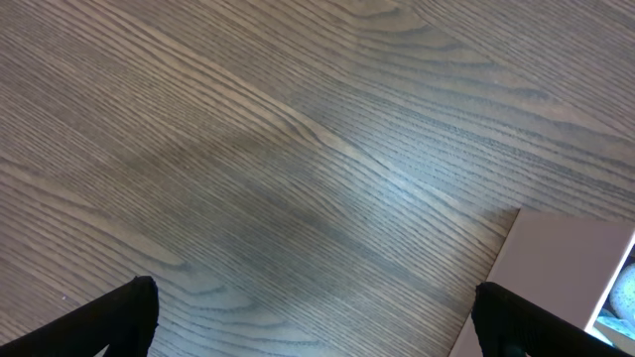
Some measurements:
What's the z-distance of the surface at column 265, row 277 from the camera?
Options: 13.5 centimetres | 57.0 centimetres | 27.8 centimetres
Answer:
27.8 centimetres
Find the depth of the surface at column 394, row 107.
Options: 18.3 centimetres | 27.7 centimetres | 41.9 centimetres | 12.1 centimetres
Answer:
27.7 centimetres
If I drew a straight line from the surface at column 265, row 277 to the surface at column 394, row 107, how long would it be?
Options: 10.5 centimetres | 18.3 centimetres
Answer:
18.3 centimetres
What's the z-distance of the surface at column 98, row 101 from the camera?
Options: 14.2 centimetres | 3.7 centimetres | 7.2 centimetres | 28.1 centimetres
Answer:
28.1 centimetres
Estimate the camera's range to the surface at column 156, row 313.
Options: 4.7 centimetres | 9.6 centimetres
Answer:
9.6 centimetres
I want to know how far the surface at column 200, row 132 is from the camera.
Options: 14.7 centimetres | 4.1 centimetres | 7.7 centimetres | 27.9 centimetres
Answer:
27.9 centimetres
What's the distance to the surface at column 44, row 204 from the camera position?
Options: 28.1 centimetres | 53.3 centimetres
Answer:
28.1 centimetres
